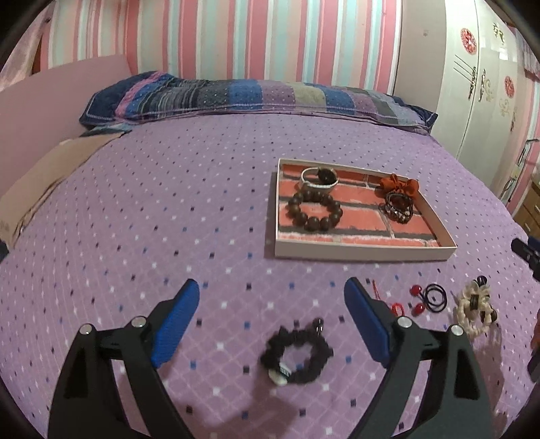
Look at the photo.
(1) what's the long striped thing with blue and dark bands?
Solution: it looks like a folded or rolled blanket.
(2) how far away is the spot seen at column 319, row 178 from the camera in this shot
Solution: 42.6 cm.
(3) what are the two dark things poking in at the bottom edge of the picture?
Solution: they're the fingers of the gripper.
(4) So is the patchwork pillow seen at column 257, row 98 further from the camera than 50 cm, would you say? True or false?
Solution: True.
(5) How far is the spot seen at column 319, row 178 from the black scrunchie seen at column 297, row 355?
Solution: 34.3 cm.
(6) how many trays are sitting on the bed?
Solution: there's one tray on the bed.
